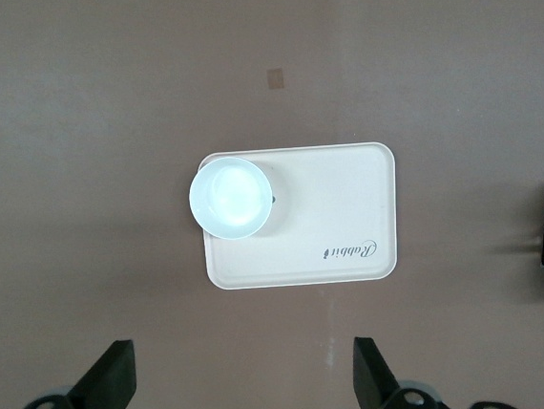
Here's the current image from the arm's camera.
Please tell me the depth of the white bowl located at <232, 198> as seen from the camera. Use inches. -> 22.5
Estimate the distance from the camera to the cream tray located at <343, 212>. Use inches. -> 23.3
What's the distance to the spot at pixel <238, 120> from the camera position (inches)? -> 22.5
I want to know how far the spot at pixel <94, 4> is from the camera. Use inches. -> 21.5
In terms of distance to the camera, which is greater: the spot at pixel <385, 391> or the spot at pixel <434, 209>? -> spot at pixel <434, 209>
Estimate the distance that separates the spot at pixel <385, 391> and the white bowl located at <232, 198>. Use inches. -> 18.6
